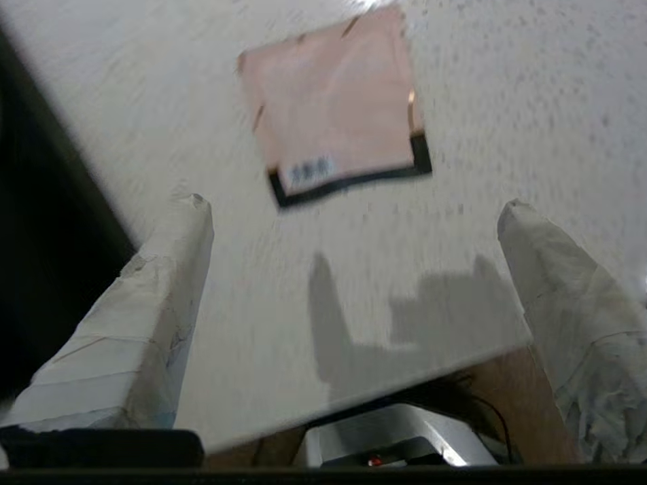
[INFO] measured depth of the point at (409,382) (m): 0.268
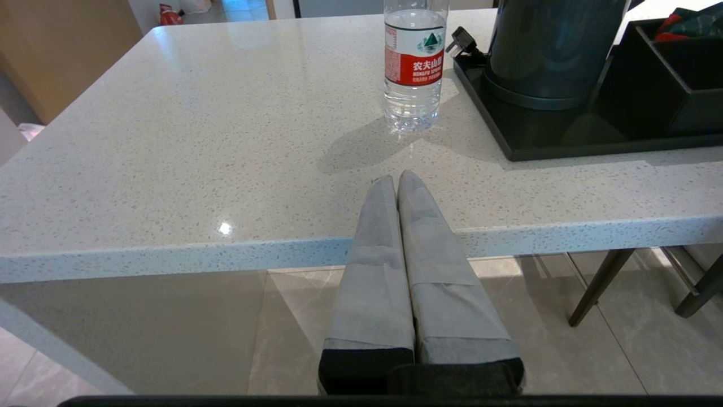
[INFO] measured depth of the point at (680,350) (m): 1.069
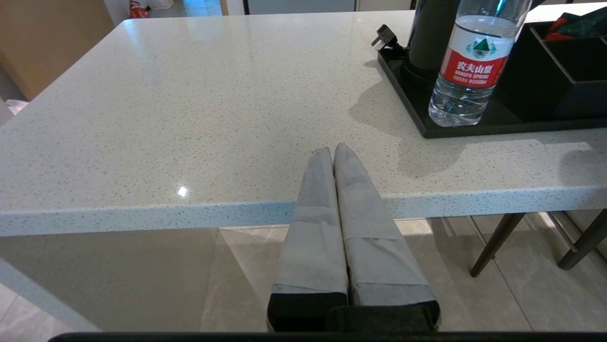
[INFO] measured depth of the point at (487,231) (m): 1.296
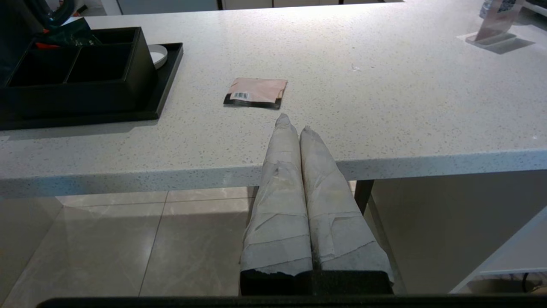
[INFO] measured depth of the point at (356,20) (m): 0.670
